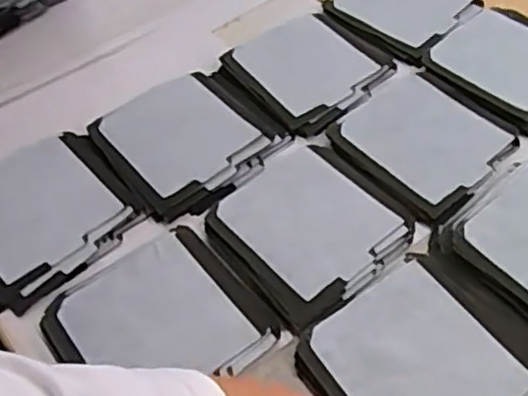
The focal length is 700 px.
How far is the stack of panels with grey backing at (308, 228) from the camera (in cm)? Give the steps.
Edges: (251, 284), (368, 180)
Actual size ≈ 12.9 cm
Apparent size = √((368 − 251)² + (284 − 180)²) = 157 px
Depth = focal length × actual size ÷ apparent size = 700 × 12.9 ÷ 157 = 57.5 cm
